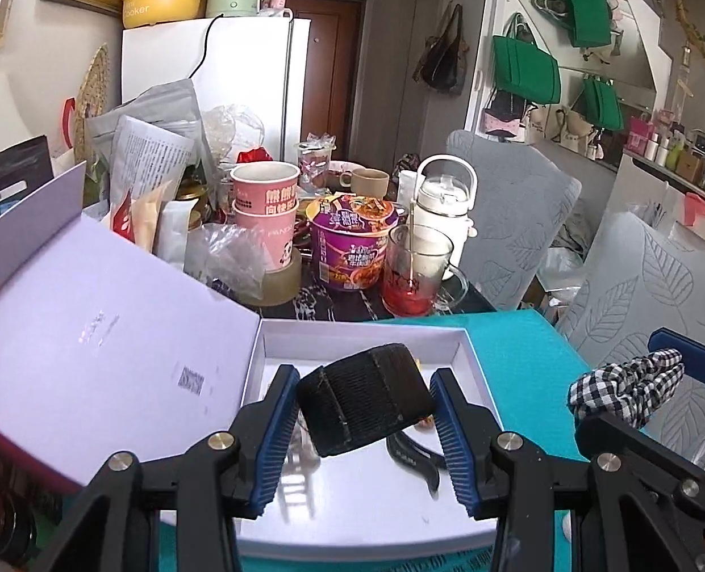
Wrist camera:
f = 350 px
**What depth does the camera see the spot at [389, 340] at? Reply in plain English.**
Roughly 368 mm.

**Could you estimate how far the spot at [597, 155] is from the camera? Reply in plain English.**
I'd estimate 1909 mm.

**In three-dimensional space, how far apart are the spot at [597, 155] and the spot at [359, 471]? Reply in plain English.**
Roughly 2629 mm in a straight line.

**Estimate depth: the spot at [157, 491]. Reply in plain English.**
It's roughly 62 mm from the lens.

